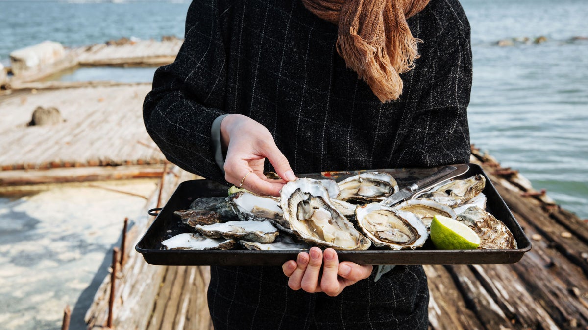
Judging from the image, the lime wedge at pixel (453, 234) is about 2.1 inches long.
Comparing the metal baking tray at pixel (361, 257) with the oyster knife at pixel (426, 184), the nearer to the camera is the metal baking tray.
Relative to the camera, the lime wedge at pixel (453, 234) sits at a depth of 24.9 inches.
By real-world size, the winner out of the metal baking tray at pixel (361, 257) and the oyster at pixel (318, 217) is the metal baking tray.
